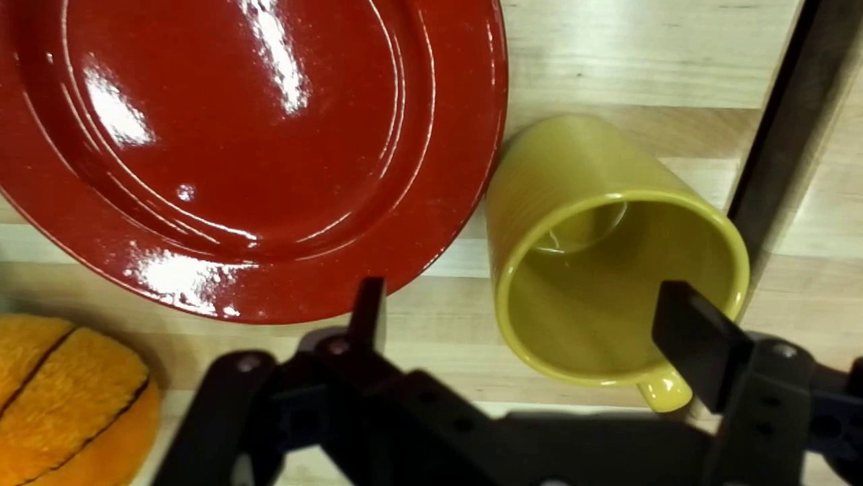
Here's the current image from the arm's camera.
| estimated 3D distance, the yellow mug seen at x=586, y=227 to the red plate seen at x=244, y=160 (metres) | 0.186 |
